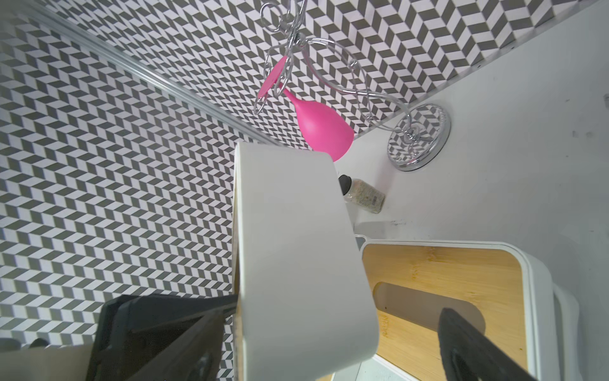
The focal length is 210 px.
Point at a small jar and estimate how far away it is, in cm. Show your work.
Pixel: (360, 193)
Endpoints: (355, 204), (365, 182)
Size in the image = √((365 - 355)² + (204 - 182)²) = 24 px
Actual size ≈ 4.9 cm
Depth = focal length · actual size / size in the image = 210 · 4.9 / 24 = 42.9 cm
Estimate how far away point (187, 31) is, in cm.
52.4
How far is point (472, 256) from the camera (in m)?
0.18
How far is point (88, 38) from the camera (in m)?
0.60
